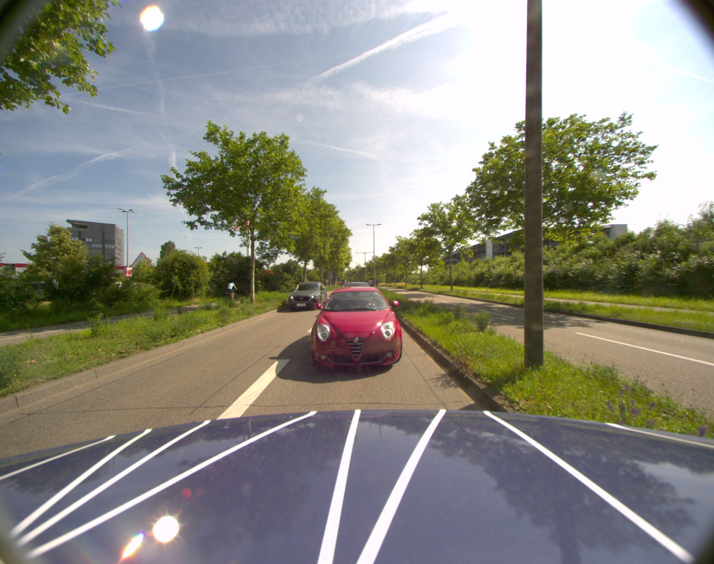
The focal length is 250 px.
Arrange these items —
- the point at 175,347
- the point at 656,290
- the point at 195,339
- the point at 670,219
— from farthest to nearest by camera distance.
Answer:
the point at 670,219 → the point at 656,290 → the point at 195,339 → the point at 175,347

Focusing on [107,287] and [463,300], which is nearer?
[107,287]

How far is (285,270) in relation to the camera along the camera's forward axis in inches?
2057

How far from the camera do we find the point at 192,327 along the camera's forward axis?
7.46 meters

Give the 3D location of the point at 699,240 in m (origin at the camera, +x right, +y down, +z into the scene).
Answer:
(24.68, -3.19, 18.12)

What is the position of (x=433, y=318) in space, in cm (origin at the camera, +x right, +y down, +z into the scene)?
(267, 119, 891)

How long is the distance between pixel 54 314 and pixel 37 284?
1473 millimetres

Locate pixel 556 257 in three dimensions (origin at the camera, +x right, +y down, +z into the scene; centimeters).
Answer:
(2685, -370, 3398)

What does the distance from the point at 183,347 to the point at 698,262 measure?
28.3 m

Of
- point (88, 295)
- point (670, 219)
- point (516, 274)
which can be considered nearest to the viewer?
point (88, 295)

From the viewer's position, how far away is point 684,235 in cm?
2195

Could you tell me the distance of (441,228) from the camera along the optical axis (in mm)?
29591

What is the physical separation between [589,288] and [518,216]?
14414 millimetres

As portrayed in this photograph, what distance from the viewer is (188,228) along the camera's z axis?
45.1ft

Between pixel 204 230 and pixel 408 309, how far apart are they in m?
12.7

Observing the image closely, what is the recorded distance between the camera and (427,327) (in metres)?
7.40

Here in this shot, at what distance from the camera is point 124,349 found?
19.5 feet

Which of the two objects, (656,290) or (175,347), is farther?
(656,290)

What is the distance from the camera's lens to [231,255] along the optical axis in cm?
2859

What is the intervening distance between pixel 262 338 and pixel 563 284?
106ft

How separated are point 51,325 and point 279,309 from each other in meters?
9.15

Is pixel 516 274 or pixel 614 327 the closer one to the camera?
pixel 614 327

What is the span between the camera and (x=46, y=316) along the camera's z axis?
10964 mm
